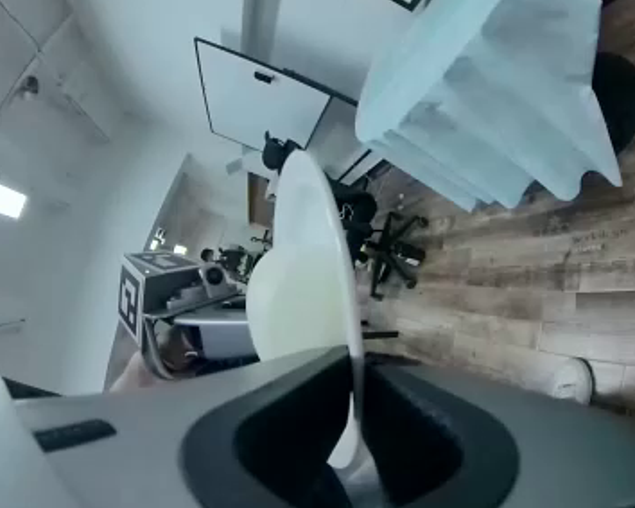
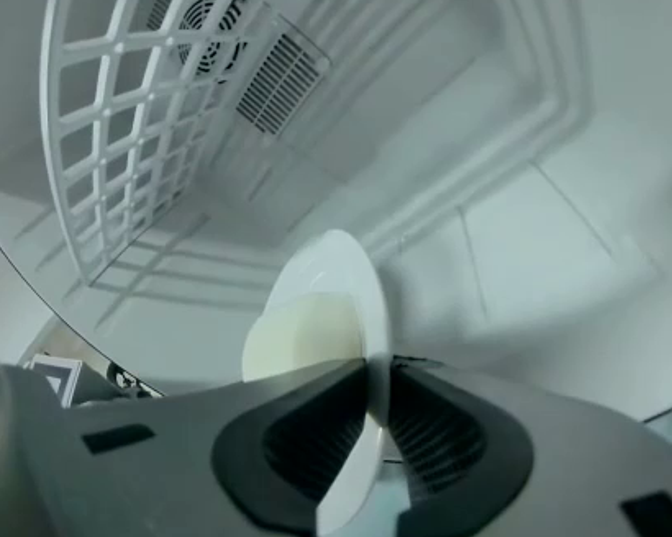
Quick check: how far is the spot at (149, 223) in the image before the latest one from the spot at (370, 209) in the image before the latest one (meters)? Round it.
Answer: around 2.7 metres
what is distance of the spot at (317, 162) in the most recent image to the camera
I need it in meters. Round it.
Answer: around 0.2 metres
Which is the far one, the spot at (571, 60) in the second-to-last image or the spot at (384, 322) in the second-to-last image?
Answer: the spot at (384, 322) in the second-to-last image
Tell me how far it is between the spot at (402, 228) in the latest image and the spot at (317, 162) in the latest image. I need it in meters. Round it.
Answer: around 0.1 metres
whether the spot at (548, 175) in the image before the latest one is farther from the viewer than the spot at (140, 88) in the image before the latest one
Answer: no
